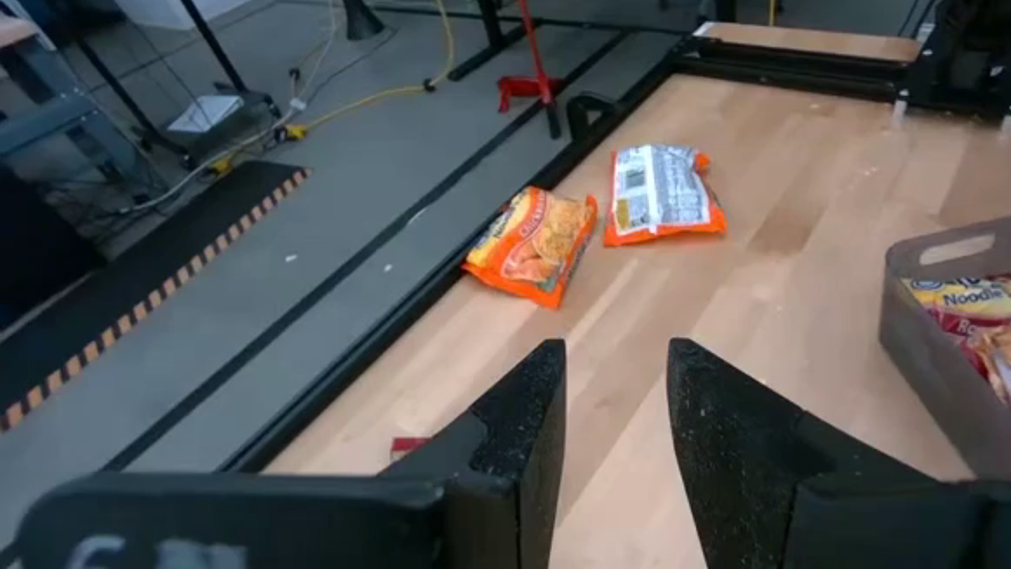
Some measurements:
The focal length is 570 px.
Query: Quick check: width of the orange packet seen at (524, 256)?
A) 17.2 cm
B) 9.4 cm
C) 5.2 cm
Result: B
Query: Could you estimate how far the orange packet seen at (524, 256) is from the camera?
A) 28.7 cm
B) 55.4 cm
C) 7.8 cm
D) 14.9 cm
Result: B
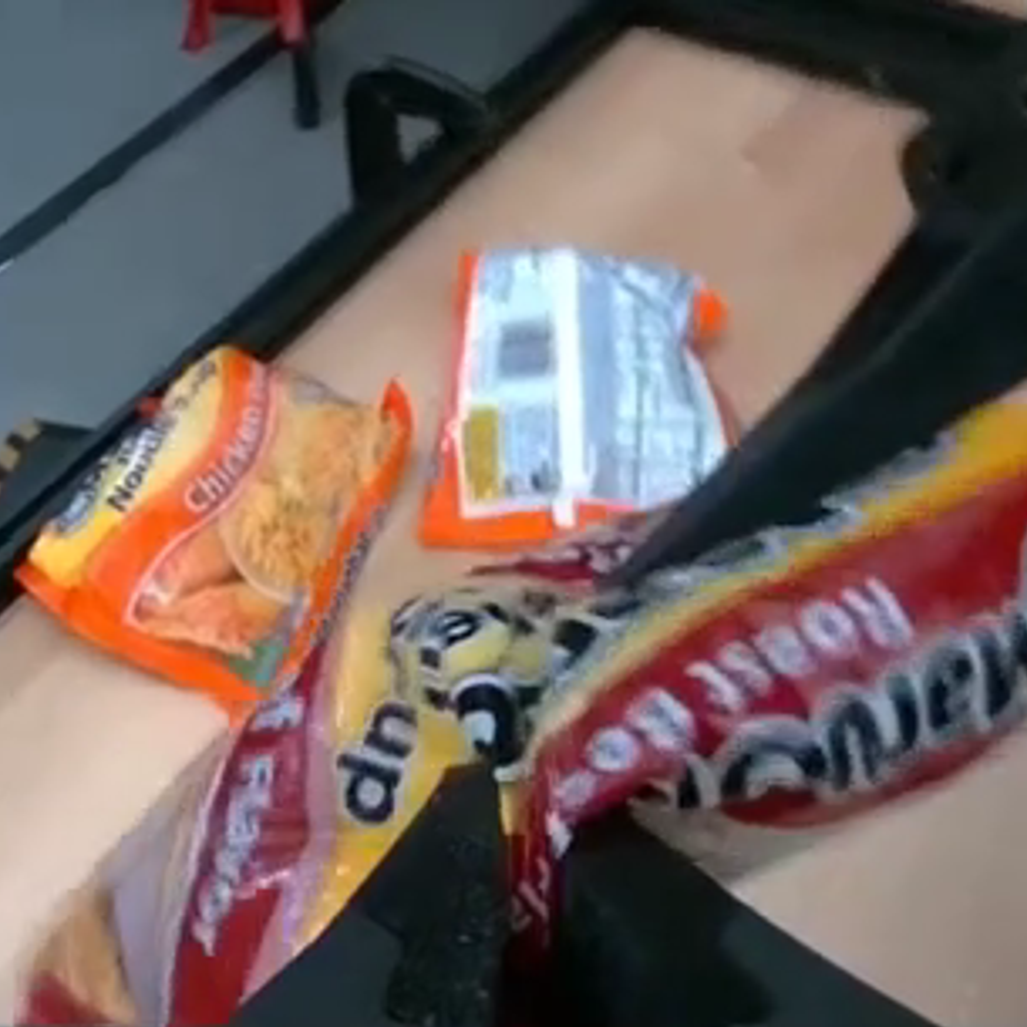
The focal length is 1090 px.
Query: Quick check: width of the packet seen at (193, 553)?
A) 14.9 cm
B) 8.9 cm
C) 5.3 cm
D) 25.2 cm
Result: B
Query: Could you estimate how far the packet seen at (193, 553) is from the camera?
A) 37.0 cm
B) 18.7 cm
Result: A
